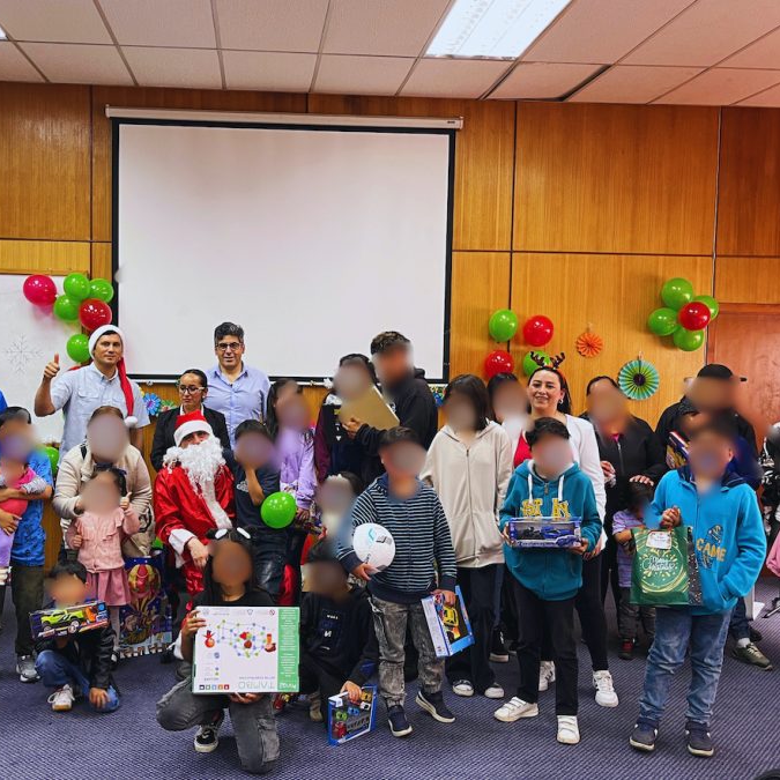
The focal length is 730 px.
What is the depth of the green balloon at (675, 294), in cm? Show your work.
Edge pixels: (660, 294), (695, 294)
Actual size: about 25.9 cm
Size in pixels = 695 - 660 = 35 px
Distance = focal length * actual size / size in pixels = 730 * 25.9 / 35 = 540.2 cm
